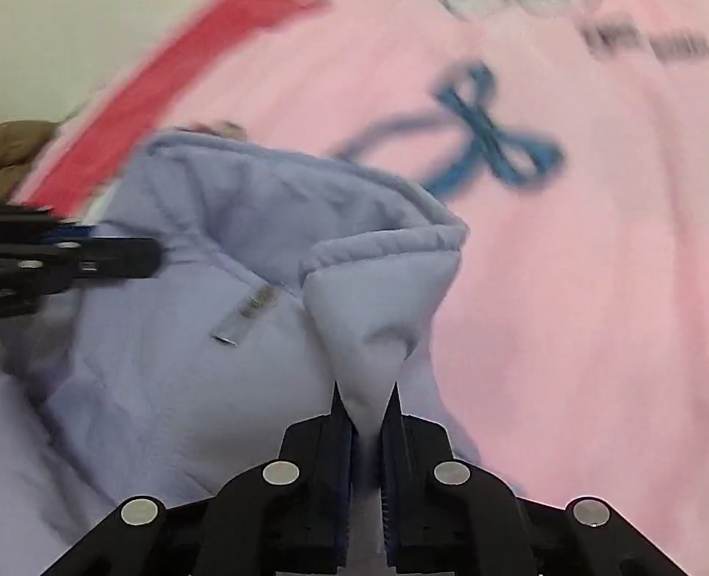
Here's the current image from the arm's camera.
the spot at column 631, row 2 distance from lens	332 mm
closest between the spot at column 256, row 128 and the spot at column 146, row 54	the spot at column 256, row 128
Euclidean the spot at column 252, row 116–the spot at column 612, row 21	340 mm
